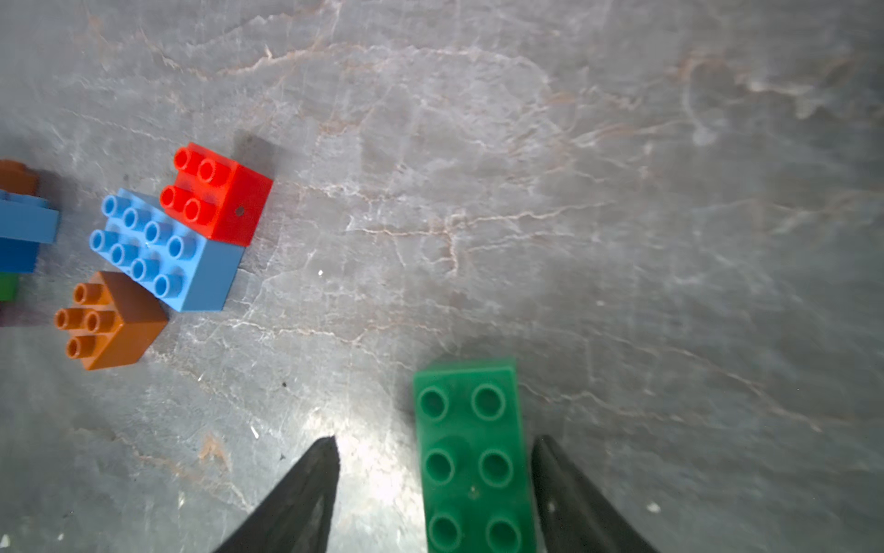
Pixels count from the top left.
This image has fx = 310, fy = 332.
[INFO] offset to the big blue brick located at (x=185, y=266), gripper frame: 11 centimeters to the left, 3 centimeters up and 6 centimeters forward
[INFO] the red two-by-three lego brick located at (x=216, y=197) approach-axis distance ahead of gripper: 7 centimeters
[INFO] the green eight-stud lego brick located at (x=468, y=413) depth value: 8 centimeters
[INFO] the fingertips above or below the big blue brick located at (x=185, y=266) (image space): below
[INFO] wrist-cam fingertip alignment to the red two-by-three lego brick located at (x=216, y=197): 9 centimeters to the left and 6 centimeters up
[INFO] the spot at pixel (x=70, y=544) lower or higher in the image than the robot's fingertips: lower
